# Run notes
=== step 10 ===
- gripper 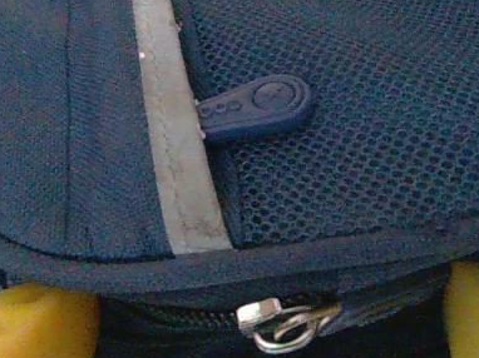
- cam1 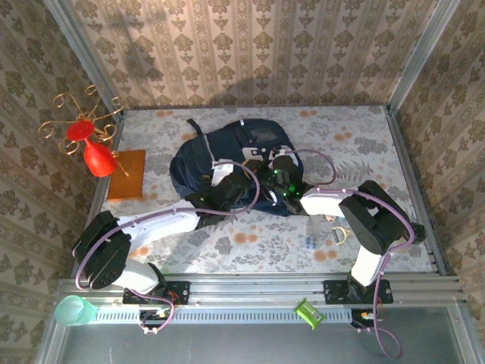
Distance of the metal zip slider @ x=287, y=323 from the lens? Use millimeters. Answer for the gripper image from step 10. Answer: 81
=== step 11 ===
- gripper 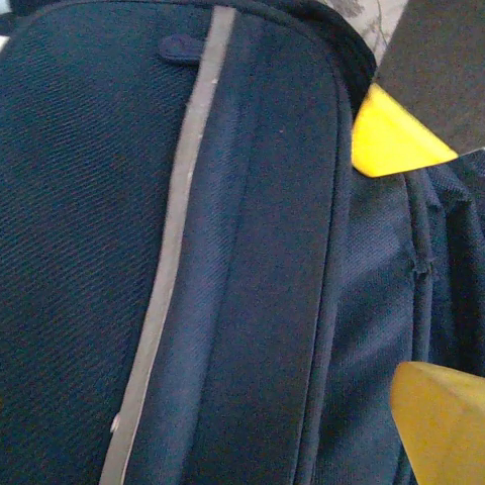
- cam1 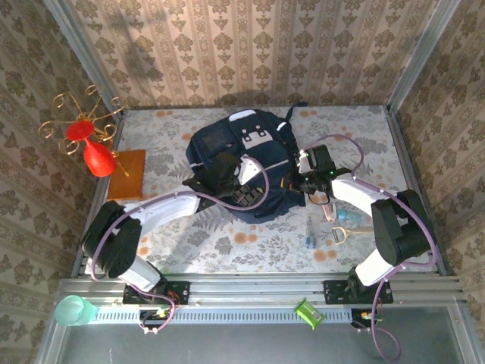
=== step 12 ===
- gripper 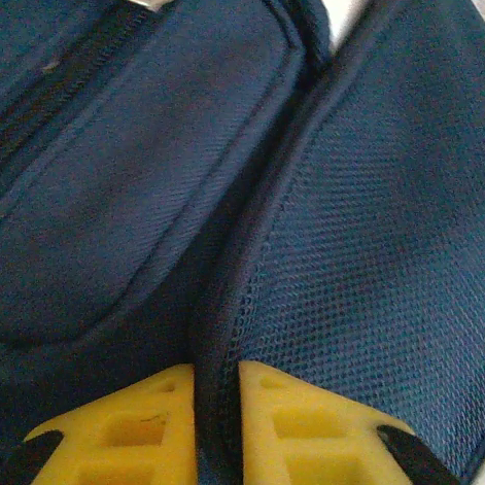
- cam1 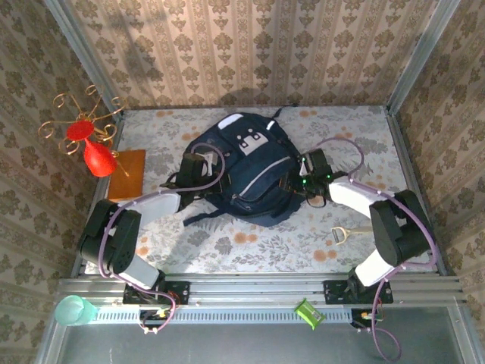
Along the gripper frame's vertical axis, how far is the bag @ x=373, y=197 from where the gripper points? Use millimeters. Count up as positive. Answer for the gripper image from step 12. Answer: 25
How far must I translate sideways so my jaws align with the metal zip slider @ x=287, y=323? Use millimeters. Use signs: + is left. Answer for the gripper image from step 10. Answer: -3
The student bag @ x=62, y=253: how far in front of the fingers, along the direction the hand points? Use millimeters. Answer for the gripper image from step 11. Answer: 51
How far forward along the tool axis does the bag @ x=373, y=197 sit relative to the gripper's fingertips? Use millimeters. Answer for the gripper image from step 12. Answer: 59
